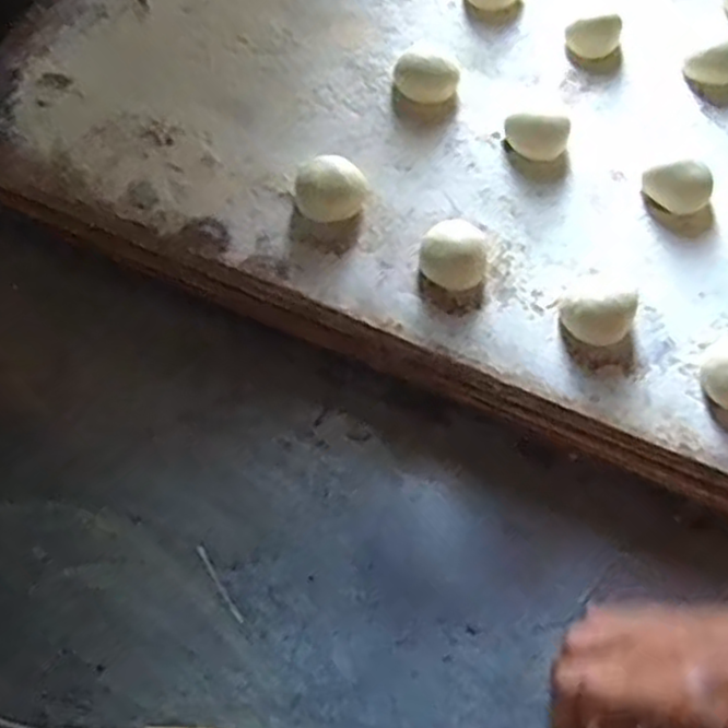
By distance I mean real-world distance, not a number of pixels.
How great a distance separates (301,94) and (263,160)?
0.203 feet

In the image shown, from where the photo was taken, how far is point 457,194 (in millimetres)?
530

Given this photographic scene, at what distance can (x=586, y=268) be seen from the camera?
19.79 inches

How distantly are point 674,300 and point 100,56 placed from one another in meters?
0.423

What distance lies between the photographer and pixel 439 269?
0.493 m

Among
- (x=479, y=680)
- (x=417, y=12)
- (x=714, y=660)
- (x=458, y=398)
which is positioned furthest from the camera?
(x=417, y=12)

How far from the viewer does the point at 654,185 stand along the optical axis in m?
0.512

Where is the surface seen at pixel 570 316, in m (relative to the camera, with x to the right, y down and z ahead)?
(0.120, -0.028, 0.477)

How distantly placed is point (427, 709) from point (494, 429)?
164 millimetres

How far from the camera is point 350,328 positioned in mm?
508

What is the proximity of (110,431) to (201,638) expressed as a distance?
5.53 inches

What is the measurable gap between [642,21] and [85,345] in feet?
1.495

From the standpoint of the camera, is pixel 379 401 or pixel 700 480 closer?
pixel 700 480

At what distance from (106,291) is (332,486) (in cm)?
20.5

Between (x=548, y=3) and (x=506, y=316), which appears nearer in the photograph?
(x=506, y=316)

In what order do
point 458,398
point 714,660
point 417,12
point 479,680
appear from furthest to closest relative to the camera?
point 417,12, point 458,398, point 479,680, point 714,660

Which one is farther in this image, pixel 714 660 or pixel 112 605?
pixel 112 605

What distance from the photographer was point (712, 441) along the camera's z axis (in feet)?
1.521

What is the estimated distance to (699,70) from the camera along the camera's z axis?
55.9 cm

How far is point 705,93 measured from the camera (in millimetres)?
557

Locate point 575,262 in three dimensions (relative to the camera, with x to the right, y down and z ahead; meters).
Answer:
(0.131, -0.063, 0.505)

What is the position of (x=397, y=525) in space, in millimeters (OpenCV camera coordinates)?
(20, 95, 501)

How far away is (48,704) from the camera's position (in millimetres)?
461
